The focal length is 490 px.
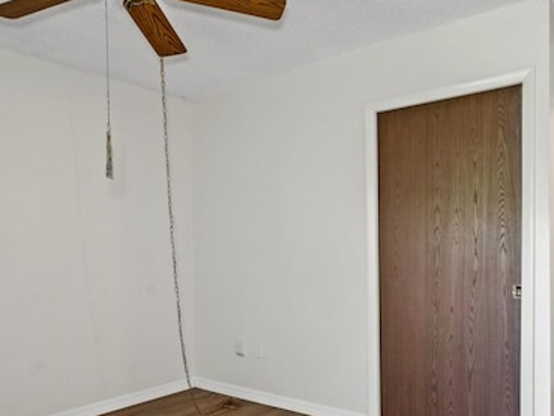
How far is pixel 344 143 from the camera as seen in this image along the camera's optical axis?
11.0 feet

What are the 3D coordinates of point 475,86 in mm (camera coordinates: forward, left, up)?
(2708, -1112, 677)

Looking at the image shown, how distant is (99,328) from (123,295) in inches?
11.8

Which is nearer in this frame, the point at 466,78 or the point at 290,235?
the point at 466,78

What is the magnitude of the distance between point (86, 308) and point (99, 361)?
406 millimetres

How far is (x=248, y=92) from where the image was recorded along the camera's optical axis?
401 cm

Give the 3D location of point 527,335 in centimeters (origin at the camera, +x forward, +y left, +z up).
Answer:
(245, -134, -68)

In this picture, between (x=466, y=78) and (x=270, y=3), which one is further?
(x=466, y=78)

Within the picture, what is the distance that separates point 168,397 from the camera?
4.01 metres

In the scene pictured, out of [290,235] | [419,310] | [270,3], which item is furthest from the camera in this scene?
[290,235]

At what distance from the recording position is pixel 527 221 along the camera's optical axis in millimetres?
2484

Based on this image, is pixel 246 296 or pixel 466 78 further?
pixel 246 296

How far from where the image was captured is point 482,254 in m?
2.68

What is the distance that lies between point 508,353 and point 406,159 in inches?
51.0

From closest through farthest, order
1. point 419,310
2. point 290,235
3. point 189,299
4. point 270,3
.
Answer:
point 270,3, point 419,310, point 290,235, point 189,299

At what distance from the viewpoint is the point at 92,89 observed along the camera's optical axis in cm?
383

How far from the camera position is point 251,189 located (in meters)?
3.94

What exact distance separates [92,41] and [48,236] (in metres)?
1.32

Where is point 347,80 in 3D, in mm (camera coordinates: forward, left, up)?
(3333, -482, 846)

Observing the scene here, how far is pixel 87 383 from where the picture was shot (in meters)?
3.62

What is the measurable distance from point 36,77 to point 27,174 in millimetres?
663

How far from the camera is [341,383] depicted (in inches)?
129

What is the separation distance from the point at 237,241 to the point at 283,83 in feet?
4.18
